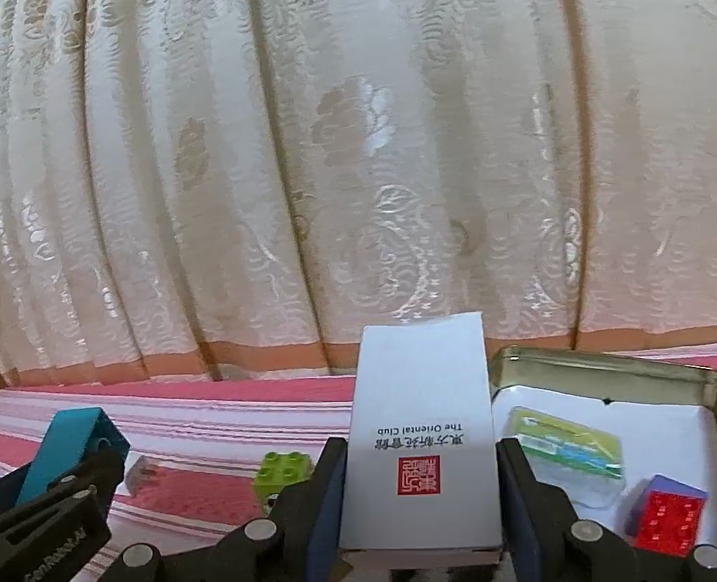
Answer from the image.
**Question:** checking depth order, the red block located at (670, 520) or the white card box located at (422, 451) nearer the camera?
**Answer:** The white card box.

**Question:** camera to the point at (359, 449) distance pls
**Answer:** 10.8 centimetres.

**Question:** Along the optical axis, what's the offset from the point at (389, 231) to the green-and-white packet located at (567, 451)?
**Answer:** -20.4 centimetres.

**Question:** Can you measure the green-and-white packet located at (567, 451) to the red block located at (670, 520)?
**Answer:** 7.8 centimetres.

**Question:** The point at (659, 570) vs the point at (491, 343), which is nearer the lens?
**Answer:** The point at (659, 570).

